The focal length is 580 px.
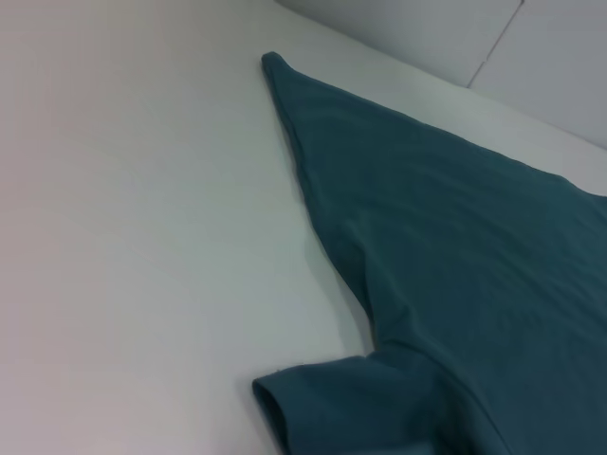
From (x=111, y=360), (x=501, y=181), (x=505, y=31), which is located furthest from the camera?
(x=505, y=31)

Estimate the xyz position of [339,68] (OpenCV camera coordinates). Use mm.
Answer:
(53, -206, 731)

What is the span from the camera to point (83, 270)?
25.2 cm

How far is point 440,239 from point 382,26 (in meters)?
0.58

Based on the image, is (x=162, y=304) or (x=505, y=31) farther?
(x=505, y=31)

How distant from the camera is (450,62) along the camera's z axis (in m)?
0.97

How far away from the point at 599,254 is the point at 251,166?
390 mm

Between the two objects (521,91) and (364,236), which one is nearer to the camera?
(364,236)

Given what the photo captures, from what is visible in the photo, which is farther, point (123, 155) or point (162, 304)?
point (123, 155)

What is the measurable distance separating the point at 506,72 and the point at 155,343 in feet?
3.05

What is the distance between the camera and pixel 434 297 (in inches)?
14.27

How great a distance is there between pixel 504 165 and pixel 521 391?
1.440 ft

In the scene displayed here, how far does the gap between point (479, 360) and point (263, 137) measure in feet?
0.77

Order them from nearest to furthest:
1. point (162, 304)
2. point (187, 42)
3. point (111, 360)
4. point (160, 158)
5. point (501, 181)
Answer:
point (111, 360) → point (162, 304) → point (160, 158) → point (187, 42) → point (501, 181)

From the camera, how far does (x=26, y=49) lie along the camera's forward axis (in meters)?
0.40

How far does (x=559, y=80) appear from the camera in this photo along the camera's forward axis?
3.374ft

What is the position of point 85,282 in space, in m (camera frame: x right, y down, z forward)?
(-0.090, 0.022, 0.248)

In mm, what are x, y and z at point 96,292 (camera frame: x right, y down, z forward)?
(-85, 26, 245)

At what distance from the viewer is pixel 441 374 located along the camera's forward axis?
281 mm

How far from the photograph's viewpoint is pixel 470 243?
46.4 centimetres

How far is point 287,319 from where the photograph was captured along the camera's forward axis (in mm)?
286

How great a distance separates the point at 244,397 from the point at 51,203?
13.3 cm

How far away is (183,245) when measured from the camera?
29.7 cm
